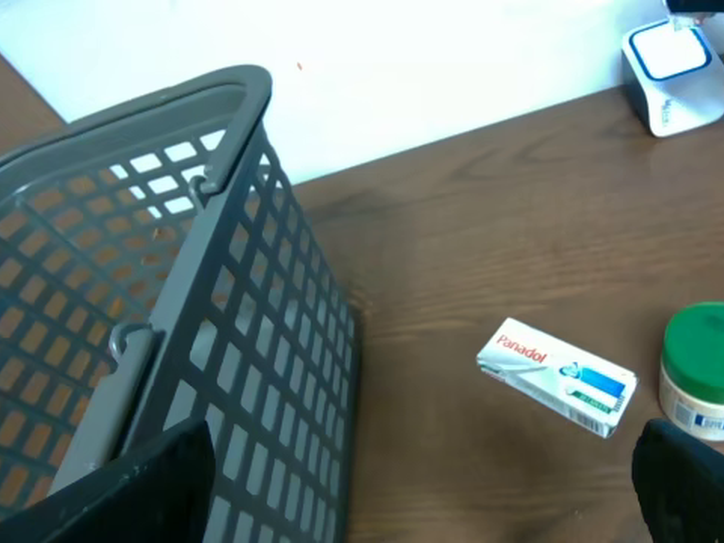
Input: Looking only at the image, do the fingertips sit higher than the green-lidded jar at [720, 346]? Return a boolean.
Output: False.
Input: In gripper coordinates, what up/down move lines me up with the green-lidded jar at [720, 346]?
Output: 10.7 cm down.
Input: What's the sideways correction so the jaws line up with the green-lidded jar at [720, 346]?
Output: 18.9 cm to the right.
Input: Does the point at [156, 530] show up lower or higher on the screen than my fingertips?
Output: Lower.
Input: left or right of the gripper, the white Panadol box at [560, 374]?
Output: Right.
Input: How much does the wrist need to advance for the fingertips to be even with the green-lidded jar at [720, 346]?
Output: About 18.8 cm.
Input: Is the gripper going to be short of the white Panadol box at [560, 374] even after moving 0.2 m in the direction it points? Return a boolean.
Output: True
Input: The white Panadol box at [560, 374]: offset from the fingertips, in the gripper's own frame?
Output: 10.8 cm to the right, 17.3 cm down, 24.3 cm forward.
